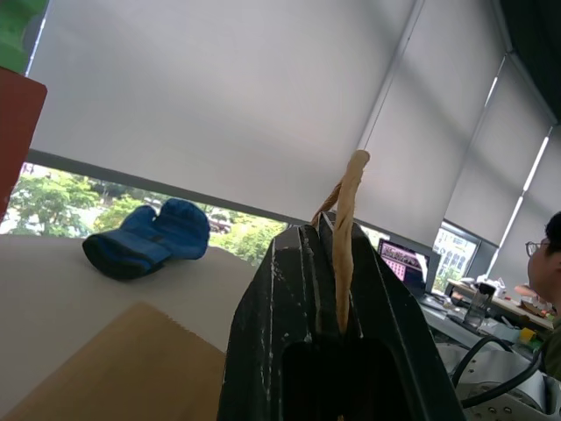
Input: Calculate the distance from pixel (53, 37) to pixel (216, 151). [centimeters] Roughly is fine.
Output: Approximately 44 centimeters.
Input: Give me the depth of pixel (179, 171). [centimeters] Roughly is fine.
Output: Approximately 91 centimeters.
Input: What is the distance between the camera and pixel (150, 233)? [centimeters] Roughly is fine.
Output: Approximately 71 centimeters.
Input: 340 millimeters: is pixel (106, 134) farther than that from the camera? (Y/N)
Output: Y.
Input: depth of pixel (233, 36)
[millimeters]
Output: Approximately 888 millimeters.
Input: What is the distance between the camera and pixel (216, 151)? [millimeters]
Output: Approximately 964 millimeters.
